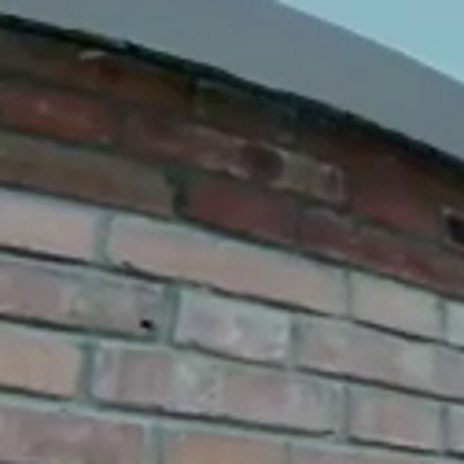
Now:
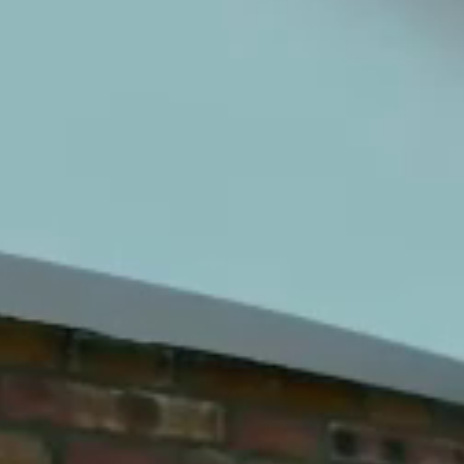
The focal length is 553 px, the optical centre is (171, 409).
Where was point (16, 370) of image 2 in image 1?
[142, 106]
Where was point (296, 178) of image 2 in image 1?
out of view
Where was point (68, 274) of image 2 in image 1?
out of view
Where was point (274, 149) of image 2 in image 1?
out of view
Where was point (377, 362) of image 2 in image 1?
out of view
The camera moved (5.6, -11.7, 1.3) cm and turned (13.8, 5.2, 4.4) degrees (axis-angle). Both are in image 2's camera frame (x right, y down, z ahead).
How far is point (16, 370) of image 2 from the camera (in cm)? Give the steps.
Same point in image 1: (142, 106)
Lens distortion: too large to triangulate
Depth by eye ≈ 50.8 cm
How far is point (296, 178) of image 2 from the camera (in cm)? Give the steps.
Same point in image 1: out of view, so can't triangulate
Depth by eye ≈ 54.2 cm
